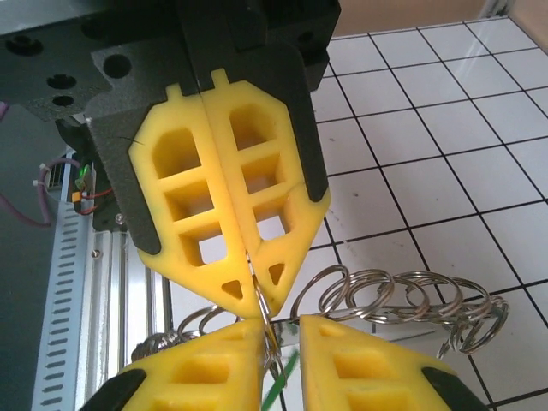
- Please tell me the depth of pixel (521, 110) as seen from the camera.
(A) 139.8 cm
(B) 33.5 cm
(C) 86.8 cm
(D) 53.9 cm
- D
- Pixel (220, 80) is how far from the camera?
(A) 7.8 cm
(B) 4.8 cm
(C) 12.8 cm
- A
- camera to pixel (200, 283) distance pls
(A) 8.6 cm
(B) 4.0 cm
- A
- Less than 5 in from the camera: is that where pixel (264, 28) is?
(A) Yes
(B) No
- A
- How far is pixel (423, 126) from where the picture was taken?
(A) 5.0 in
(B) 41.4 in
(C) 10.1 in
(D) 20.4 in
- D
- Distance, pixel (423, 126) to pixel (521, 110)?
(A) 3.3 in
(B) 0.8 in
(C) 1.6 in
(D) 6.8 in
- D
